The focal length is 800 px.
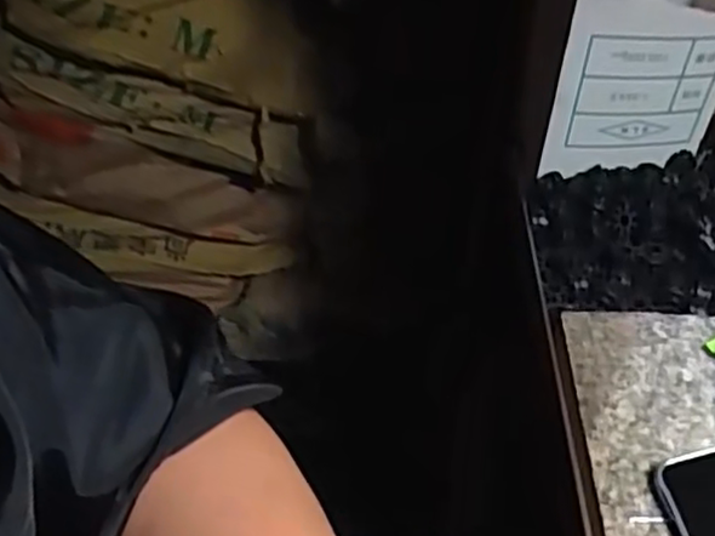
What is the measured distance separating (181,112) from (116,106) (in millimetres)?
91

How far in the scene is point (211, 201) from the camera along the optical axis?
1.333 m

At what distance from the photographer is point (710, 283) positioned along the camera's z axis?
484 mm

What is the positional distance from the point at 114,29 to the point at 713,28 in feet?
2.632

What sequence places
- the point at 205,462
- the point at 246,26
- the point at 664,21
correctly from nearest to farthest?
the point at 205,462
the point at 664,21
the point at 246,26

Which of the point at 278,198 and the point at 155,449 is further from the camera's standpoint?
the point at 278,198

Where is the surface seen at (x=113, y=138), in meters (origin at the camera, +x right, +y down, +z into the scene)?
(-0.357, -0.189, 1.240)

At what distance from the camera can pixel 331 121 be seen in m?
1.108

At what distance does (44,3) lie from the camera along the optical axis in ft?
3.506

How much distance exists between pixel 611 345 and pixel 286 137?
2.592 ft

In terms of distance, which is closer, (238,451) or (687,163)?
(238,451)

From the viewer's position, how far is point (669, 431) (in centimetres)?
38.9

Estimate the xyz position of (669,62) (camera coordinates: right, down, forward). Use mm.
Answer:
(196, -129, 493)

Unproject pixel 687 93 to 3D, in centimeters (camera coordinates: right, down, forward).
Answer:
(21.7, -11.4, 51.4)

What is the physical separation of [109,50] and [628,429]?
2.951 feet

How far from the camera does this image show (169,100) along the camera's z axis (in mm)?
1164

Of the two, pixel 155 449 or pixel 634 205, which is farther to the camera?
pixel 634 205

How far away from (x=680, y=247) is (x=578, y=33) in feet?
0.486

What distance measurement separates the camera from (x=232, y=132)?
1176 millimetres

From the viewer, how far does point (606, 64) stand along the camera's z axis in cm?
49.1

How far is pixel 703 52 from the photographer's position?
492 mm

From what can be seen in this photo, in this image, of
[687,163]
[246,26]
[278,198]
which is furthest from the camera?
[278,198]

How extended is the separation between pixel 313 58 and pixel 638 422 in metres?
0.779
